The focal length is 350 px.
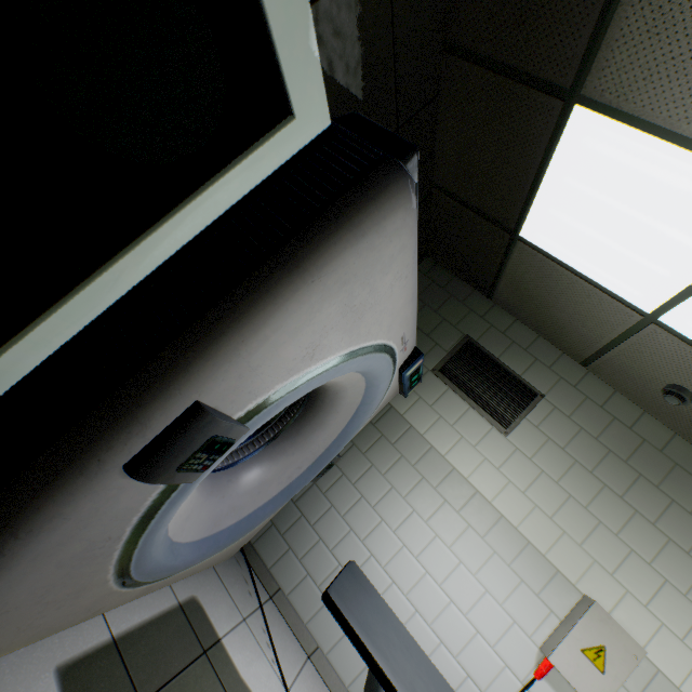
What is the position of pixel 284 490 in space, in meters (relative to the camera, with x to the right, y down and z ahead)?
(-0.42, 0.98, 2.36)

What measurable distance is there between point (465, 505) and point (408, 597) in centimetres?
84

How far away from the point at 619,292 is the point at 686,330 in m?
0.40

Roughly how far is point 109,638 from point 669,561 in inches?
141

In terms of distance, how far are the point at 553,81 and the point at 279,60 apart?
64.5 inches

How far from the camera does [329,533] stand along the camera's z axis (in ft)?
9.77

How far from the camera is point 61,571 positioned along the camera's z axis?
41.2 inches

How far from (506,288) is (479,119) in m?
1.46

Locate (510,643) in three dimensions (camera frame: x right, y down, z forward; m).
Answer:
(1.19, 2.16, 2.51)

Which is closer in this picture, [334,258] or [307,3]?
[307,3]

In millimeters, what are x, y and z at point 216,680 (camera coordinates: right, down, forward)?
(-705, 1825, 1887)

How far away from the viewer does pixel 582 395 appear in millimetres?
3012

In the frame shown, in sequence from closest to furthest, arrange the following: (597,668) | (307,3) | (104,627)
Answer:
(307,3), (104,627), (597,668)

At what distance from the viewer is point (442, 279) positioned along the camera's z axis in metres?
3.65

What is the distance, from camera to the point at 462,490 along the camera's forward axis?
291 cm

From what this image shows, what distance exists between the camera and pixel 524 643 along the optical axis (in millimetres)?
2492

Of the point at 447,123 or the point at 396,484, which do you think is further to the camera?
the point at 396,484

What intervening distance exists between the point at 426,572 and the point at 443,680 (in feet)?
3.75

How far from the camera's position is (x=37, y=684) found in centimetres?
128

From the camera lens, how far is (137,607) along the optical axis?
1839 millimetres

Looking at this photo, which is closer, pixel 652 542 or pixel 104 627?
pixel 104 627

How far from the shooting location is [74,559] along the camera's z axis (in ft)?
3.44

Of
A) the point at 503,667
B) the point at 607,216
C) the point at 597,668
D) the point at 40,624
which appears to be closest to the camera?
the point at 40,624
